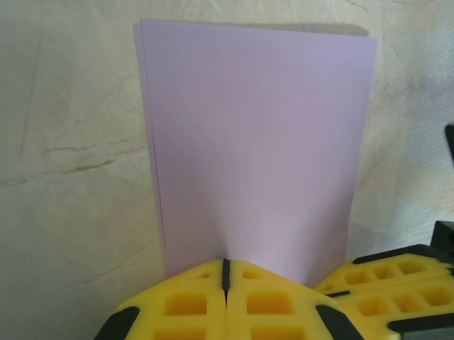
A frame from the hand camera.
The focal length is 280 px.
In this camera frame, the fingers aim at the paper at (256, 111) once they move up.
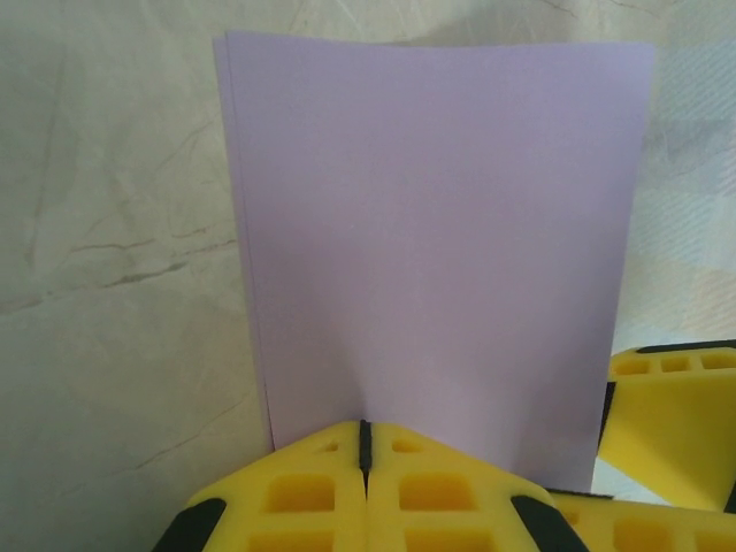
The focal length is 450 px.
In this camera frame, the fingers aim at the paper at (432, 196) once they move up.
